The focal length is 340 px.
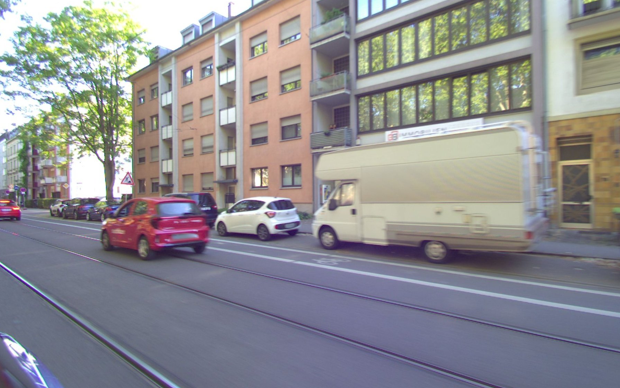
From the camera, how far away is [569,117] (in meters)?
12.1

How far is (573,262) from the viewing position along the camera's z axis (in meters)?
7.72

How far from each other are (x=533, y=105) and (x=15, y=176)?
9330cm

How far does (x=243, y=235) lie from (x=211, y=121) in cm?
1583

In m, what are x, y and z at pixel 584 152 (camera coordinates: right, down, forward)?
(9.76, -1.44, 12.40)

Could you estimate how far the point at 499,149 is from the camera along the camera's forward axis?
22.5ft

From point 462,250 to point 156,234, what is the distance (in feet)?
22.0

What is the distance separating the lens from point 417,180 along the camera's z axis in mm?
8124

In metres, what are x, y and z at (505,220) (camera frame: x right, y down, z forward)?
(3.88, 0.51, 6.90)

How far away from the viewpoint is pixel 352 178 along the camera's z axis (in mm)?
9228

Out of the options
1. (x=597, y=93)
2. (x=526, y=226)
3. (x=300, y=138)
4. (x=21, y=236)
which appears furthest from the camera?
(x=300, y=138)

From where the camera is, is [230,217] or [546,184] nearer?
[546,184]

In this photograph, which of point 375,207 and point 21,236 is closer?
point 375,207

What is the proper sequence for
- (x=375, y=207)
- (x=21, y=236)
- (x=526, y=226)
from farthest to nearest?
(x=21, y=236) > (x=375, y=207) > (x=526, y=226)

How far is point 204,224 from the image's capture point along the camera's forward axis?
801cm

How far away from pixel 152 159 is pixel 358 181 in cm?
2864

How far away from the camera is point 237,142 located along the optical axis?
77.3 feet

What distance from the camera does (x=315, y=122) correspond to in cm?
1932

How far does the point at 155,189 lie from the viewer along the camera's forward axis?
32.9 metres

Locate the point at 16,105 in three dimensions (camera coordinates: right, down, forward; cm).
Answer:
(-2784, -812, 3212)

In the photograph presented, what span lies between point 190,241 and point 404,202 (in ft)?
16.6

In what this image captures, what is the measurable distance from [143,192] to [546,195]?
34.3 meters

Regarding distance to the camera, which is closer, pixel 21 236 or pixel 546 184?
pixel 546 184
